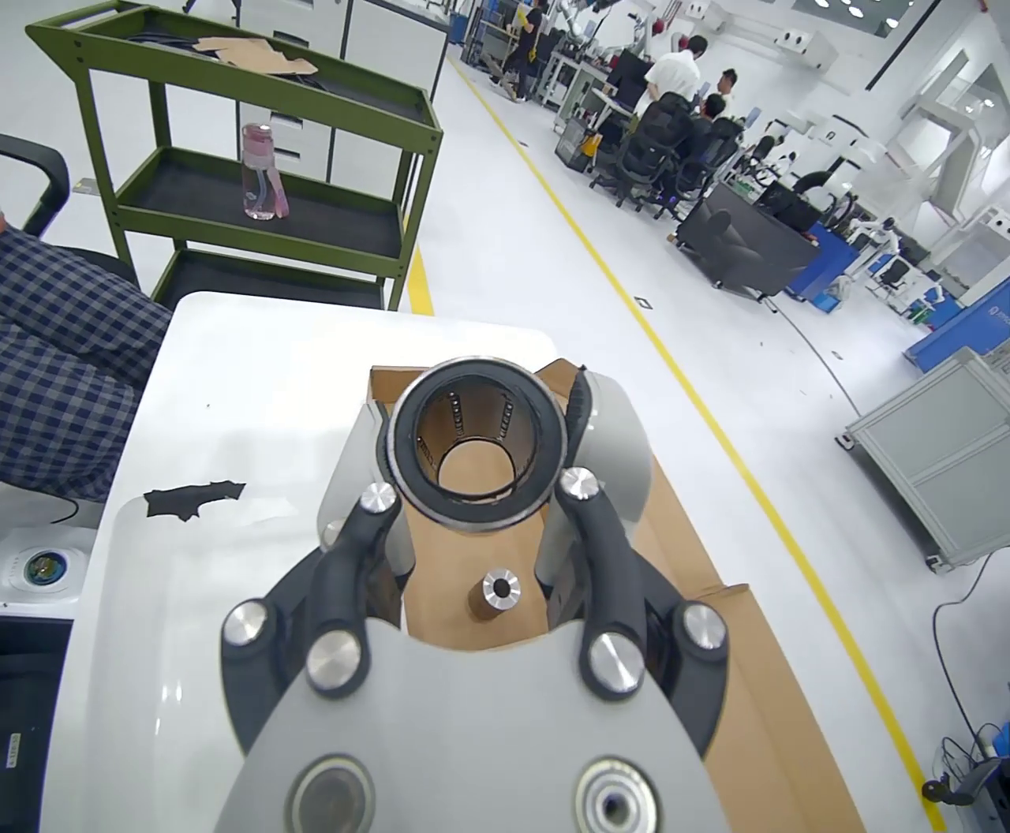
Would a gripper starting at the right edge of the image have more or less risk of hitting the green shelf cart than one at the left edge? less
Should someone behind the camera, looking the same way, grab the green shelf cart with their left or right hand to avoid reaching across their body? left
